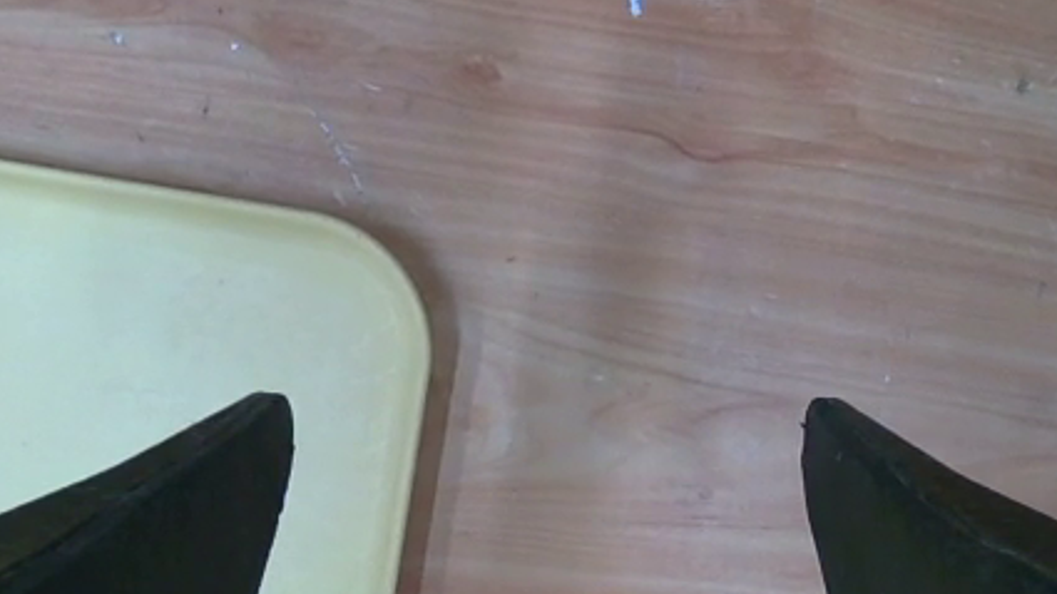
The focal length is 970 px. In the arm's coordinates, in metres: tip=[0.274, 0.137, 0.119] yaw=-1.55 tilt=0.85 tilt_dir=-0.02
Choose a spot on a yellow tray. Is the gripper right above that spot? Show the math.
Yellow tray: at (8, 326)
Going straight down, the gripper lands at: (542, 362)
Error right in the image ~ -0.137 m
Error up in the image ~ 0.009 m
Image right, in the arm's axes = (cos(yaw), sin(yaw)) = (cos(-1.55), sin(-1.55)) = (0.021, -1.000)
Image up, in the arm's axes = (-sin(yaw), cos(yaw)) = (1.000, 0.021)
Move = error right * image right + error up * image up = -0.137 * (0.021, -1.000) + 0.009 * (1.000, 0.021) = (0.006, 0.137) m
Target = tip + move = (0.274, 0.137) + (0.006, 0.137) = (0.280, 0.274) m
Length of the move = sqrt(0.006**2 + 0.137**2) = 0.137 m
Lined up (within 0.02 m)? 0.137 >= 0.02, so no
